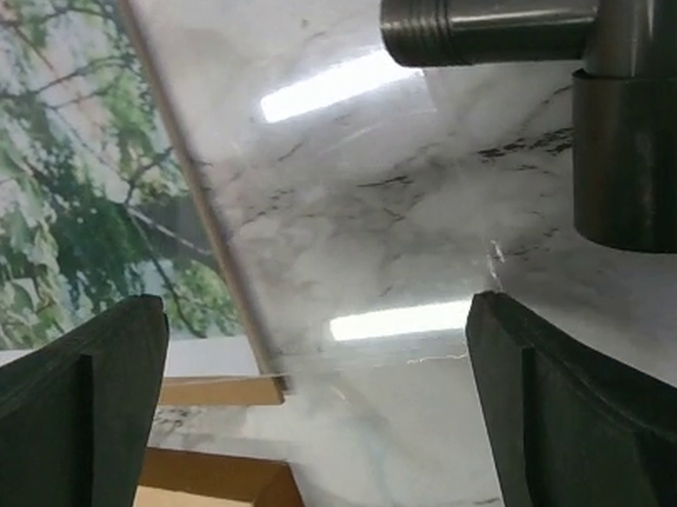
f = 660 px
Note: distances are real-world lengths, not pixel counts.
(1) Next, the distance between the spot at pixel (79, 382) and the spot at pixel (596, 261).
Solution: ~106 mm
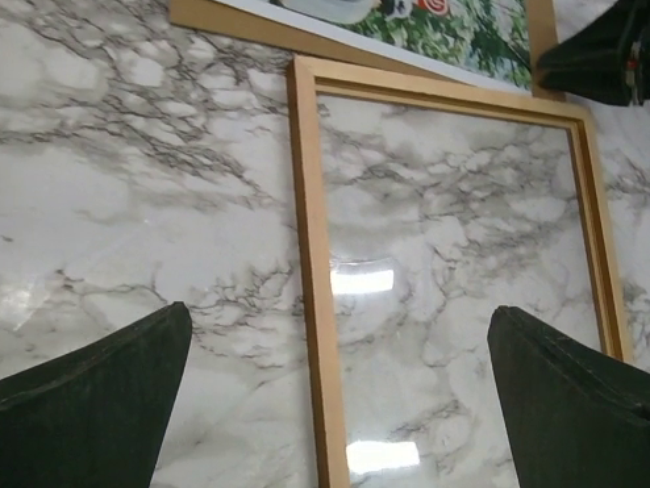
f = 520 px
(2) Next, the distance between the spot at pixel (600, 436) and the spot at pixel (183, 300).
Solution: ~299 mm
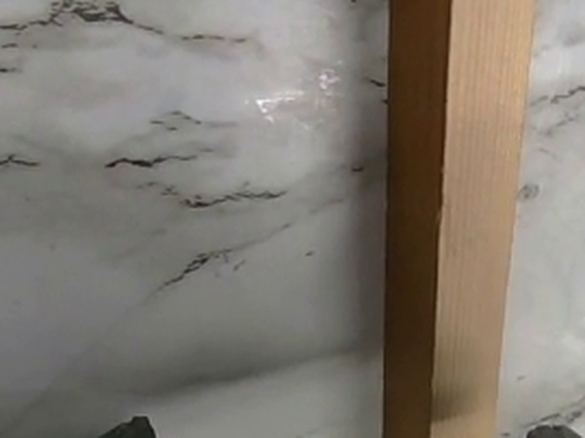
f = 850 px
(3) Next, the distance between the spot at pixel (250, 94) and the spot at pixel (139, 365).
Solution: ~51 mm
